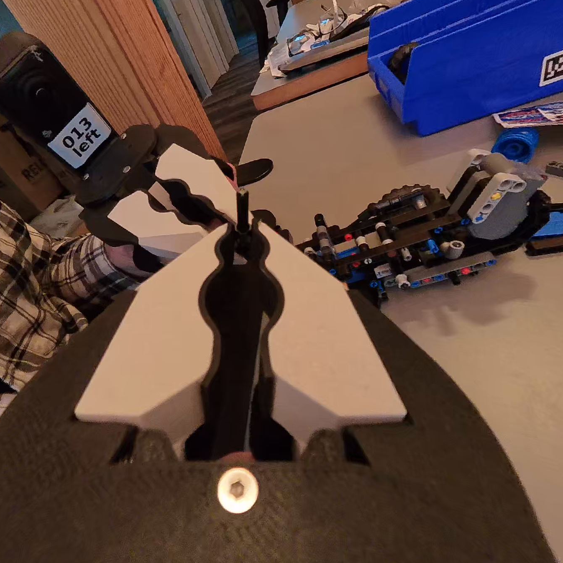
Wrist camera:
(1) From the camera, how far is the blue bin located at (492, 38) in mm? Roughly is fine. Answer in a sentence.
Solution: Seen from the camera, the blue bin located at (492, 38) lies at a depth of 331 mm.
(2) From the camera, how far is the grey table located at (492, 377) in mm? Roughly is fine. Answer in a sentence.
Solution: Seen from the camera, the grey table located at (492, 377) lies at a depth of 217 mm.
(3) From the camera, how far is the thin black axle located at (242, 205) in mm? Roughly is fine. Answer in a sentence.
Solution: Seen from the camera, the thin black axle located at (242, 205) lies at a depth of 131 mm.
